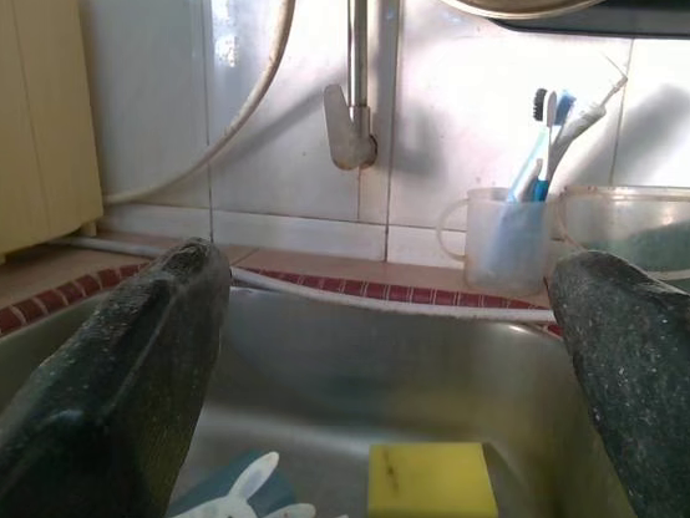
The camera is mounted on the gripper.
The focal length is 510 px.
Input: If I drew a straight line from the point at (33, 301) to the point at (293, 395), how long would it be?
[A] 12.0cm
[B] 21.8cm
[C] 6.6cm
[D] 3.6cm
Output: B
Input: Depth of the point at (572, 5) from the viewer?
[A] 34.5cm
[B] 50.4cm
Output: A
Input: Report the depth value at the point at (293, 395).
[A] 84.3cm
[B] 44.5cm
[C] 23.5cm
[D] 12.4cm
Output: B
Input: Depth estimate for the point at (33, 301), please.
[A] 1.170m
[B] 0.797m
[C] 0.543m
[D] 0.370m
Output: D
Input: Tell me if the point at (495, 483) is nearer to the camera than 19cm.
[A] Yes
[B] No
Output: B
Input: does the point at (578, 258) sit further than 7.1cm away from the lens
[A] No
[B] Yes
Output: B
